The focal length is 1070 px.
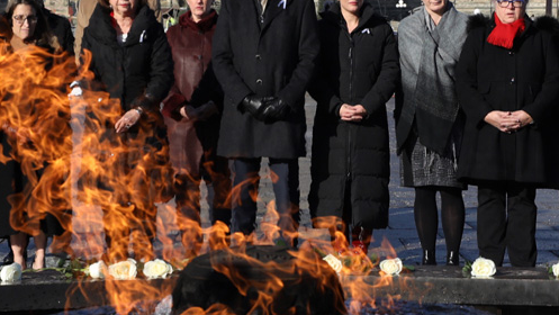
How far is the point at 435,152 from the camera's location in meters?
5.77

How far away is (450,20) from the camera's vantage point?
5.94 m

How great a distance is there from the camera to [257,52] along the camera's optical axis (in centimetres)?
578

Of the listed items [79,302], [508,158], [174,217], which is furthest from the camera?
[174,217]

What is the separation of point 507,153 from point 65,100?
94.3 inches

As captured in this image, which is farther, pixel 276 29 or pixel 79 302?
pixel 276 29

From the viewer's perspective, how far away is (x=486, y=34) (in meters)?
5.79

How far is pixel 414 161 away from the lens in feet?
19.2

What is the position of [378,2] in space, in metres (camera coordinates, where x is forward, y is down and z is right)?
(60.80, -8.75, 5.61)

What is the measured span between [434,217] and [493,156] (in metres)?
0.52

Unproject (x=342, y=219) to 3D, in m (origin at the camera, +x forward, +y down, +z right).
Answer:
(5.81, 0.34, 0.34)

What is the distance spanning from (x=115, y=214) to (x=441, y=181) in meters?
1.76

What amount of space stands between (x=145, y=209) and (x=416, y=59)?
5.64 feet

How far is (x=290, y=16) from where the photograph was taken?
5.81 metres

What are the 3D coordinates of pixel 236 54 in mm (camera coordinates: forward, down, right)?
(5856, -557, -229)

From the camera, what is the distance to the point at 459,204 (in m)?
5.87

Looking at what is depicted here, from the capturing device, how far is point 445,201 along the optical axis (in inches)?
230

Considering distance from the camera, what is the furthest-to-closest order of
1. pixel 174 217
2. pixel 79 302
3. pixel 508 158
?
pixel 174 217, pixel 508 158, pixel 79 302

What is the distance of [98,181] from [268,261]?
2.70m

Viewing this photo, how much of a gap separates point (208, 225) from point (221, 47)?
1.87 metres

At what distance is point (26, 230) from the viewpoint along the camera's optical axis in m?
6.20

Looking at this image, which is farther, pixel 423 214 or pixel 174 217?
pixel 174 217

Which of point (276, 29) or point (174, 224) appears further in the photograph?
point (174, 224)
